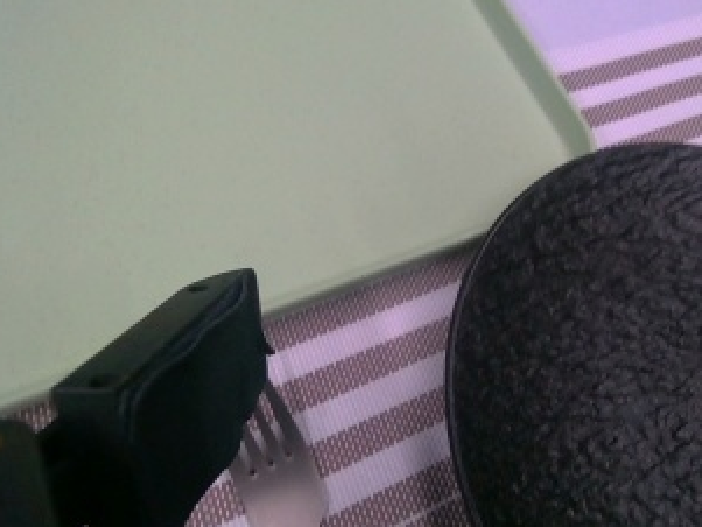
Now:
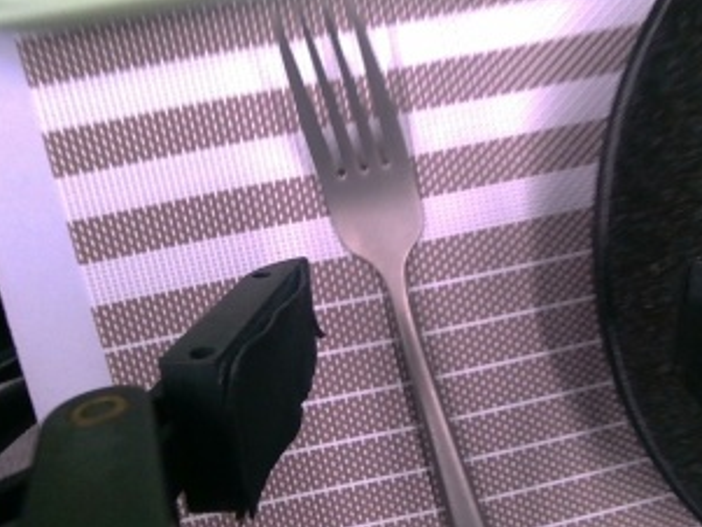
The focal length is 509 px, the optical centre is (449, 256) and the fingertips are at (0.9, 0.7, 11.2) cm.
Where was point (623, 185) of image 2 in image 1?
[468, 429]
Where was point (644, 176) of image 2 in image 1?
[483, 418]
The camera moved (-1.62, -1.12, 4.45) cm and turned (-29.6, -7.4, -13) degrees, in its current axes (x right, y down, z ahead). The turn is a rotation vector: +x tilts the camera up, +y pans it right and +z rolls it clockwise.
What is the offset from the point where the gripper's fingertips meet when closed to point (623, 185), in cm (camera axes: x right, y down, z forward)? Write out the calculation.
Match in image 1: (468, 429)
Lens distortion: small
Corrected for the turn = (468, 429) rotated by (29.6, 7.4, 13) degrees = (525, 168)
Shift in x = 525 − 623 = -98 px
Pixels from centre = 525 − 449 = 76 px
Depth = (focal length × move right − pixels from centre × move ahead) ÷ shift = (509 × (-1.62) − 76 × 4.45) ÷ (-98) = (-824.58 − 338.2) ÷ (-98) = -1162.78 ÷ (-98) = 11.9 cm
Right of the camera = (x − centre x) × depth ÷ focal length = (623 − 449) × 11.9 ÷ 509 = 4.1 cm
Down from the camera = (y − centre y) × depth ÷ focal length = (185 − 256) × 11.9 ÷ 509 = -1.7 cm
Offset = (right, down, depth) − fingertips = (4.1, -1.7, 11.9) − (0.9, 0.7, 11.2) = (3.2, -2.4, 0.7) cm
Between the fingers? no
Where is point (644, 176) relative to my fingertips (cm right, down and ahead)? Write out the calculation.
Match in image 1: (483, 418)
Lens distortion: small
Corrected for the turn = (483, 418) rotated by (29.6, 7.4, 13) degrees = (542, 162)
Shift in x = 542 − 644 = -102 px
Pixels from centre = 542 − 449 = 93 px
Depth = (focal length × move right − pixels from centre × move ahead) ÷ shift = (509 × (-1.62) − 93 × 4.45) ÷ (-102) = (-824.58 − 413.85) ÷ (-102) = -1238.43 ÷ (-102) = 12.1 cm
Right of the camera = (x − centre x) × depth ÷ focal length = (644 − 449) × 12.1 ÷ 509 = 4.6 cm
Down from the camera = (y − centre y) × depth ÷ focal length = (176 − 256) × 12.1 ÷ 509 = -1.9 cm
Offset = (right, down, depth) − fingertips = (4.6, -1.9, 12.1) − (0.9, 0.7, 11.2) = (3.7, -2.6, 0.9) cm
Between the fingers? no
